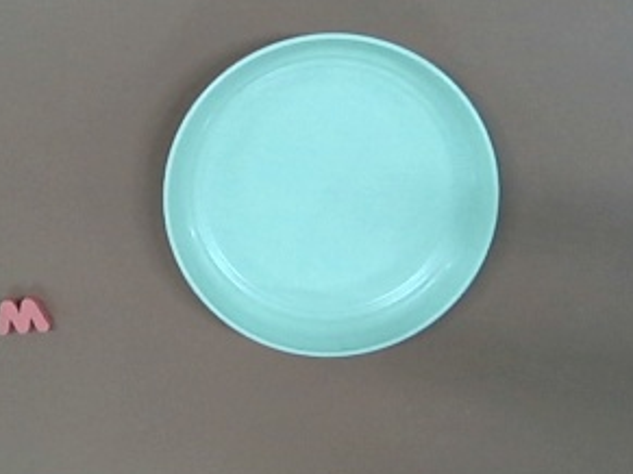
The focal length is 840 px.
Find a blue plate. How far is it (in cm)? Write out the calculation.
Pixel: (329, 181)
Edge pixels: (164, 194), (497, 194)
Size in pixels = 497 - 164 = 333 px
Physical size: about 19.7 cm
Depth = focal length * physical size / size in pixels = 840 * 19.7 / 333 = 49.7 cm
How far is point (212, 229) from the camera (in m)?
0.525
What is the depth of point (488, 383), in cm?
55.5
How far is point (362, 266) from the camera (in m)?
0.531
